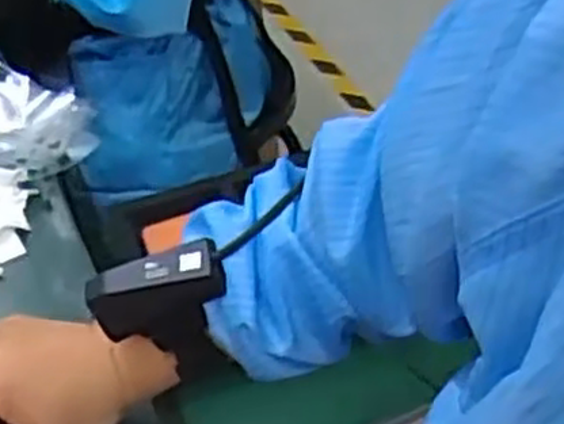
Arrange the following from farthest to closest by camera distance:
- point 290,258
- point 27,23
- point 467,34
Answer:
point 27,23 → point 290,258 → point 467,34

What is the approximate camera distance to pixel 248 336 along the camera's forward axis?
0.486 metres

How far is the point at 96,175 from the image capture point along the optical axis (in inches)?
46.00

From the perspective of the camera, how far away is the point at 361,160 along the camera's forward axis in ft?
1.493

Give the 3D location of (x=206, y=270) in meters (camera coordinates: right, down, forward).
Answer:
(-0.038, 0.030, 0.481)

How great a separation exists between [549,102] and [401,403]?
0.609 meters

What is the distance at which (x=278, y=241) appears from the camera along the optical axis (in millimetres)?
481

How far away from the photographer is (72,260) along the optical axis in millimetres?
692

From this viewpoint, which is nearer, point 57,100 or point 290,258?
point 290,258

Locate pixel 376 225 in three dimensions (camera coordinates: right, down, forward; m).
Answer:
(0.045, 0.006, 0.451)

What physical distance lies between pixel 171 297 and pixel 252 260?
0.046 m

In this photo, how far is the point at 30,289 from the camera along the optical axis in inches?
27.20

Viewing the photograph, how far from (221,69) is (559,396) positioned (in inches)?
39.23

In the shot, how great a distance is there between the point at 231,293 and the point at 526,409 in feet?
0.760

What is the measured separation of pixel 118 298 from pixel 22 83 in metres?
0.414

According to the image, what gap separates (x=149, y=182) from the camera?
47.62 inches

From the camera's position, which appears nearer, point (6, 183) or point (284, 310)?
point (284, 310)

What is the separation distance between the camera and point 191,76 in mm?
1191

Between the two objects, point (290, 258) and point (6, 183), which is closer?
point (290, 258)

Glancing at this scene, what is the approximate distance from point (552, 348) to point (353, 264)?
187 mm

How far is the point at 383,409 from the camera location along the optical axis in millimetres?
841

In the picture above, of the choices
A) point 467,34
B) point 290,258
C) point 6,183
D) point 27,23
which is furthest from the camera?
point 27,23

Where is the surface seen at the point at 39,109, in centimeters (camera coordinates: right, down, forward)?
(-21.1, -9.0, 83.0)
